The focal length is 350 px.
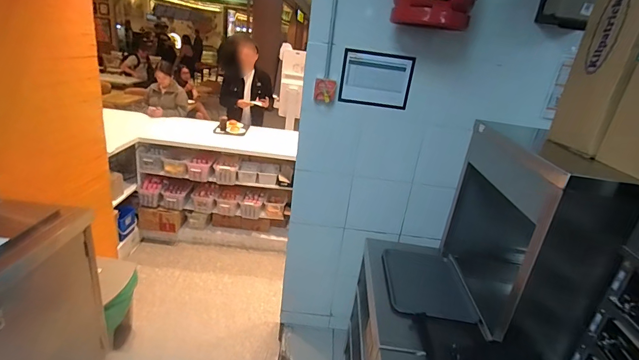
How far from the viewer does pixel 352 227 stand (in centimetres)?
181.7

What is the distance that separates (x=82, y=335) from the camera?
4.338 ft

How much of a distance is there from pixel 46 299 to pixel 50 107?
36.93 inches

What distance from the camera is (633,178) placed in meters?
0.804

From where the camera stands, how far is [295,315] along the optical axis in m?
2.004

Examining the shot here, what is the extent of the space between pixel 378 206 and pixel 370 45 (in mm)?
756

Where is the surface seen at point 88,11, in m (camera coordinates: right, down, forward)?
(-1.188, -0.869, 1.821)

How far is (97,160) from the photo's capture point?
2.000 meters

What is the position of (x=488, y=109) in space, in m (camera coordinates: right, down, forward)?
(0.761, -0.319, 1.591)

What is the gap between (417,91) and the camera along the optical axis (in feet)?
5.159

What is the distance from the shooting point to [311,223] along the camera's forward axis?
187.3 cm

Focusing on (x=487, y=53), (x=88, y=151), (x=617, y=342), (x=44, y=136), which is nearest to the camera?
(x=617, y=342)

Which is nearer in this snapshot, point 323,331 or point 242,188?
point 323,331

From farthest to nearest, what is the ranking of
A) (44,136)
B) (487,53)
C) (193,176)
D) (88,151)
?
(193,176)
(88,151)
(44,136)
(487,53)

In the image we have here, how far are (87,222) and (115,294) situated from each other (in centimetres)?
58.9

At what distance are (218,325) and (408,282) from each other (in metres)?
1.373

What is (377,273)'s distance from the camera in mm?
1286

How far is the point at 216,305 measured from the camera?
95.10 inches

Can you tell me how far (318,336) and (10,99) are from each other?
1.854 meters

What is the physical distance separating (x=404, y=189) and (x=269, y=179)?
1432mm

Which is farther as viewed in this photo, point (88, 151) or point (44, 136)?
point (88, 151)

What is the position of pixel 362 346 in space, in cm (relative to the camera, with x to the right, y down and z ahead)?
(15.2, 58.9, 125.1)

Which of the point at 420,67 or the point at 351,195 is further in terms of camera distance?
the point at 351,195
